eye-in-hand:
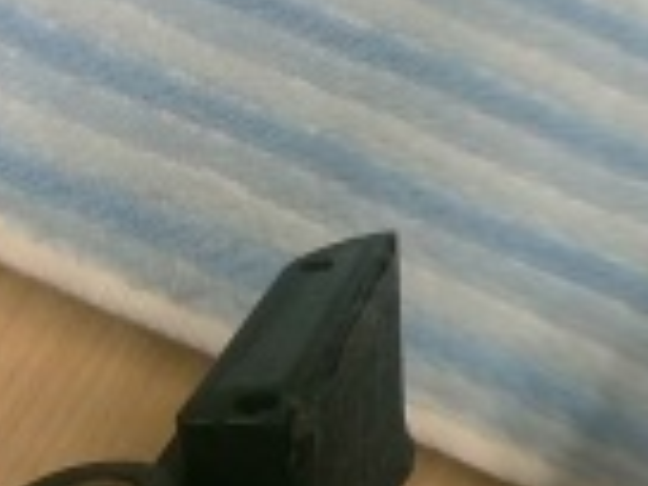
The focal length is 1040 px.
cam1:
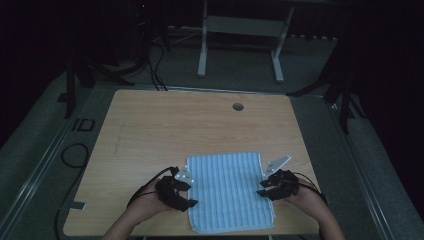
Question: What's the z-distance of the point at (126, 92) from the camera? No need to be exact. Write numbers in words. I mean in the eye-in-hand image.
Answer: seventeen centimetres

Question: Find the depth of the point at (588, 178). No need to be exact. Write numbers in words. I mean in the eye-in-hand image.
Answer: sixteen centimetres

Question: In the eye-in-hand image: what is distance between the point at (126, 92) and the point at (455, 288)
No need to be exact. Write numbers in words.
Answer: six centimetres

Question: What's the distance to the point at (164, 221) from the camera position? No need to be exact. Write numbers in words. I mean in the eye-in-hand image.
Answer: sixteen centimetres

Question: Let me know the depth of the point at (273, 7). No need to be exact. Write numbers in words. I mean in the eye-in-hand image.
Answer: seventeen centimetres

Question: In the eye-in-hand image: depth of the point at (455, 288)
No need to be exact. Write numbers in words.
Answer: fifteen centimetres

